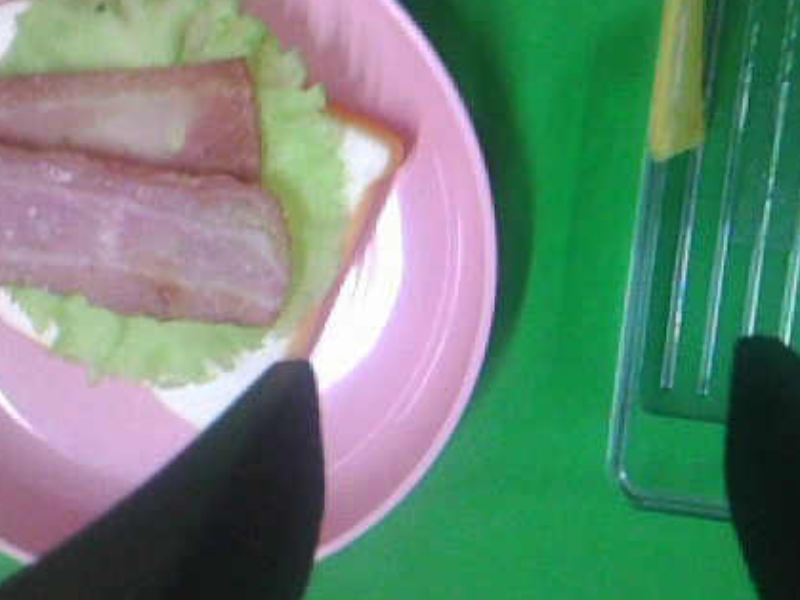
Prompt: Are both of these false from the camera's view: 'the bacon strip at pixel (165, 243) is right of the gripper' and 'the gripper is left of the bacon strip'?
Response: yes

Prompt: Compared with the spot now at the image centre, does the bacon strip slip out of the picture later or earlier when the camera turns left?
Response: later

